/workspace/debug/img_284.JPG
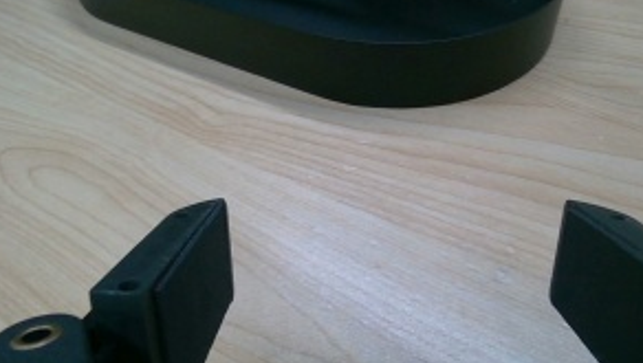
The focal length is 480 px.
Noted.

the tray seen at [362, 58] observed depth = 19 centimeters
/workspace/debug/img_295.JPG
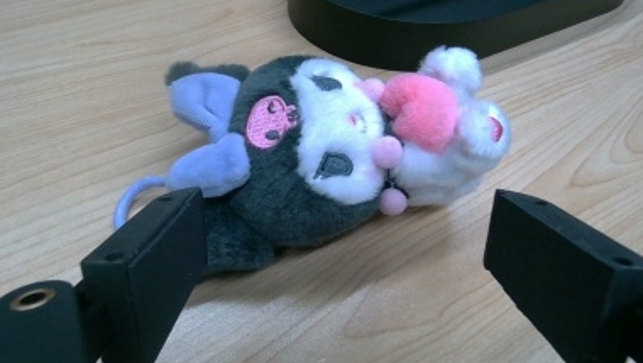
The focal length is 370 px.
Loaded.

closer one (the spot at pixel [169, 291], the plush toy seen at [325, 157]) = the spot at pixel [169, 291]
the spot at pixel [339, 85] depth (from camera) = 13 centimeters
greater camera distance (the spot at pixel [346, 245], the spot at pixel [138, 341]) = the spot at pixel [346, 245]
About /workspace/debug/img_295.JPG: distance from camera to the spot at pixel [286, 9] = 26 centimeters
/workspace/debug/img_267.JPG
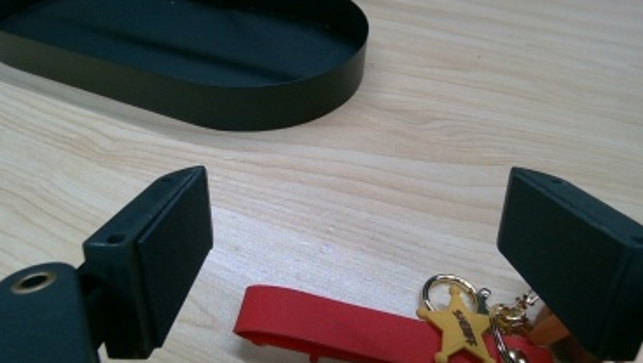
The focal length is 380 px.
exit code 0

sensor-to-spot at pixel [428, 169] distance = 20 centimeters
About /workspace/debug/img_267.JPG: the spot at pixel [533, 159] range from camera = 21 centimeters
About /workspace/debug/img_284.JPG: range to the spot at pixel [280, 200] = 17 centimeters
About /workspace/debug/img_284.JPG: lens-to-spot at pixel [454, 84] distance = 19 centimeters
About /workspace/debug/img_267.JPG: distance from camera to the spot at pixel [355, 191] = 19 centimeters
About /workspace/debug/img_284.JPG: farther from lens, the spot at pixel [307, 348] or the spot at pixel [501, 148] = the spot at pixel [501, 148]
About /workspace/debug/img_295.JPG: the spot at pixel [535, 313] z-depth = 8 centimeters
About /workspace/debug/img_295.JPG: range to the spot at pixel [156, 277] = 7 centimeters
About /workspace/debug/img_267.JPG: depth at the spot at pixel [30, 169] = 19 centimeters
